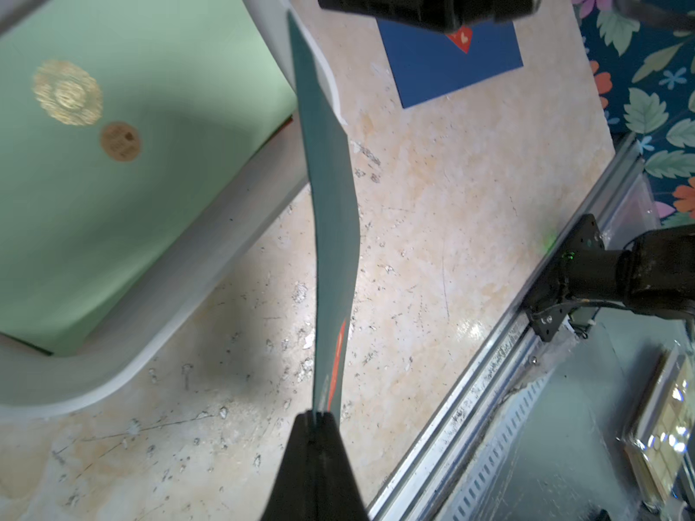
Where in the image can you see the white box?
(168,315)

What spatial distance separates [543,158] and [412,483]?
1.403ft

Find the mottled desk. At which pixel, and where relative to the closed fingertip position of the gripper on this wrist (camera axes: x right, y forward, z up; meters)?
(435, 226), offset (0.103, 0.235, 0.086)

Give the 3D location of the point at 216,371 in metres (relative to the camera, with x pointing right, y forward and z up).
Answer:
(-0.101, 0.213, -0.079)

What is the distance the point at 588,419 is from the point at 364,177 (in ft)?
1.691

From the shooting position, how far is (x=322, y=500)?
0.063m

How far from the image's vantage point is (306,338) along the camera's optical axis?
25.1 centimetres

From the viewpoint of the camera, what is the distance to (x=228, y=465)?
21.7cm

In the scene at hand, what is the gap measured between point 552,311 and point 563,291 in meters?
0.031

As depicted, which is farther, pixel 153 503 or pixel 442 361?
pixel 442 361

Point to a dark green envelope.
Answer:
(333, 217)

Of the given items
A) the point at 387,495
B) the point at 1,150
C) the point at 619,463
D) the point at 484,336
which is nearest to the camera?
the point at 1,150

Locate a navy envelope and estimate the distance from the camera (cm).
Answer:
(448,67), 34.2 cm

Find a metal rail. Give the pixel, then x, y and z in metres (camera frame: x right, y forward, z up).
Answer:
[480, 361], at (0.158, 0.368, -0.114)

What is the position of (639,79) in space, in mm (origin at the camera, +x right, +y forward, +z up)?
(479, 531, 281)

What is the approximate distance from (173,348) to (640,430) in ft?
2.484

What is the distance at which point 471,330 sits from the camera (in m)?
0.361

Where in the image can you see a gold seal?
[67,93]

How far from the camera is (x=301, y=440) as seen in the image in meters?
0.080

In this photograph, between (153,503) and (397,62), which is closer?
(153,503)

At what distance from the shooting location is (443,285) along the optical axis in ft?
1.102

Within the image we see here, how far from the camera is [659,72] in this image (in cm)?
51.6

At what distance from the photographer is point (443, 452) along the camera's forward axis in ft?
1.100
